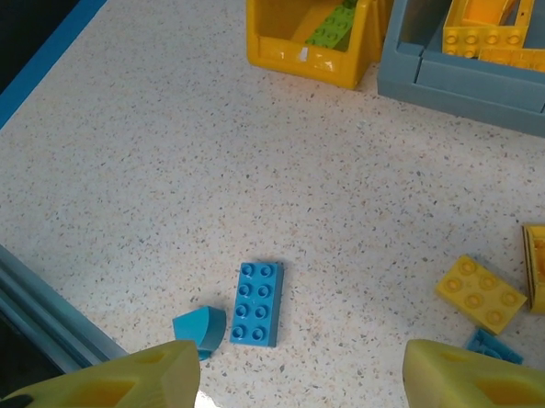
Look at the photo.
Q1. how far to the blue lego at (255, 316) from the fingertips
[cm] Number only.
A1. 18.2

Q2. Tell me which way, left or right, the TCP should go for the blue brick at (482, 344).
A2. right

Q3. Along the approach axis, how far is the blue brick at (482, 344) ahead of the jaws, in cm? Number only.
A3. 10.9

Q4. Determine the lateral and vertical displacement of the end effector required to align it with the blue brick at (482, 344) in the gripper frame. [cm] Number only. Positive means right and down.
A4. 12.2, 10.3

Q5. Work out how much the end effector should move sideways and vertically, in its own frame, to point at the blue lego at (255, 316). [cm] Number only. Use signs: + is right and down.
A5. -3.2, 10.9

